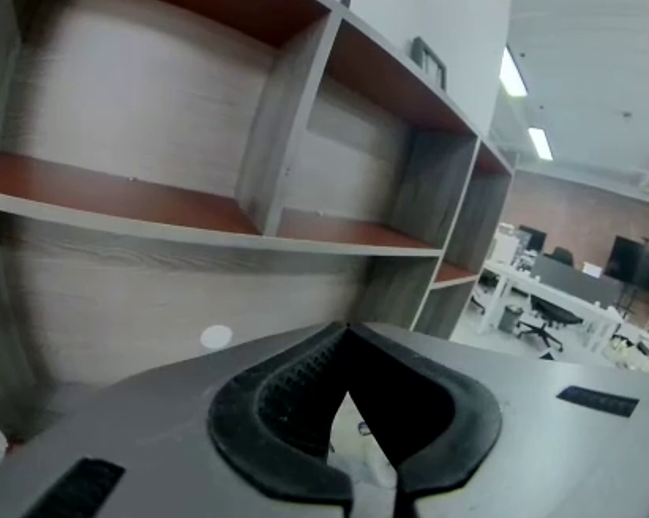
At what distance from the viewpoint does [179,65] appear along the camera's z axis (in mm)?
187

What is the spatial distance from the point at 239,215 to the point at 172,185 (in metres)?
0.103

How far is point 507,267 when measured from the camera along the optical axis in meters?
2.070

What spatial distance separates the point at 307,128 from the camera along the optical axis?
30.0 cm

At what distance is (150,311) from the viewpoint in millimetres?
301

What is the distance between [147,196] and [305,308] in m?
0.328

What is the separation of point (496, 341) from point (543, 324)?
0.799 m

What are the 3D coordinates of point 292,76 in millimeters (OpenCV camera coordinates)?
(-32, -164, 177)

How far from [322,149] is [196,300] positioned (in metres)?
0.289

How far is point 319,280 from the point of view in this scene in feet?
1.446

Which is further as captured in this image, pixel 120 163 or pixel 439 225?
pixel 439 225

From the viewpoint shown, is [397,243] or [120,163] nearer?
[120,163]

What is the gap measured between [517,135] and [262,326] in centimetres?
453.1

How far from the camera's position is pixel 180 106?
0.211 metres

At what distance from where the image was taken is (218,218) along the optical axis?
0.205 metres

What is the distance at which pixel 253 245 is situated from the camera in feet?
0.648

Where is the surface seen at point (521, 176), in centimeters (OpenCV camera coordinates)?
(354.2, -133.7, 329.5)

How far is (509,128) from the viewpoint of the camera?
276.4cm

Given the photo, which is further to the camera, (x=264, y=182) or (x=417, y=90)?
(x=417, y=90)

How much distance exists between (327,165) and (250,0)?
23.9cm

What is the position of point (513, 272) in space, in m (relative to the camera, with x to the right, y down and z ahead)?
(1.844, 0.208, 1.984)
